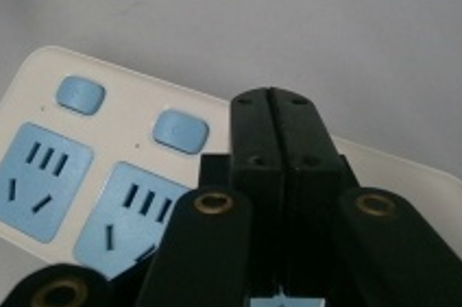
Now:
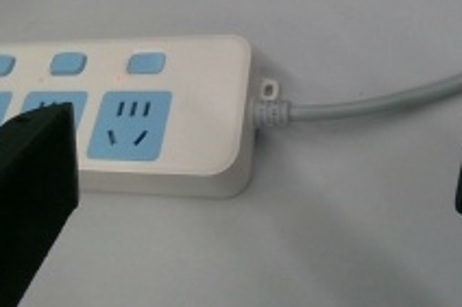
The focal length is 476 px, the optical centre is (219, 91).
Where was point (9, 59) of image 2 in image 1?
[98, 92]
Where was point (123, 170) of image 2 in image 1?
out of view
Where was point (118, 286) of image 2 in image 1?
out of view
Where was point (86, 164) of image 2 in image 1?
out of view
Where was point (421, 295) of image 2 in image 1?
out of view
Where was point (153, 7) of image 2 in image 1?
[310, 35]
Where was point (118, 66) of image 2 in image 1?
hidden
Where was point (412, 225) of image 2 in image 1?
out of view
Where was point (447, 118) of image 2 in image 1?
out of view
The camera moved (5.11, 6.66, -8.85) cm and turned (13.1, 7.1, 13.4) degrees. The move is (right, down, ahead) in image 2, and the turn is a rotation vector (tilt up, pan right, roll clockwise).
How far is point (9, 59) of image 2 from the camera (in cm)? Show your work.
Match in image 1: (98, 92)
Lens distortion: small
With the camera's turn undone = (98, 92) rotated by (-13.1, -7.1, -13.4) degrees = (45, 242)
Disparity in y = 242 - 59 = 183 px
Pixels from centre = 242 - 91 = 151 px
Depth = (focal length × move down - pixels from centre × move ahead) / disparity = (476 × 6.66 - 151 × (-8.85)) / 183 = (3170.16 - (-1336.35)) / 183 = 4506.51 / 183 = 24.6 cm
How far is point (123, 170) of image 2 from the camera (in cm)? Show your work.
Match in image 1: out of view, so can't triangulate
Estimated depth ≈ 19.7 cm
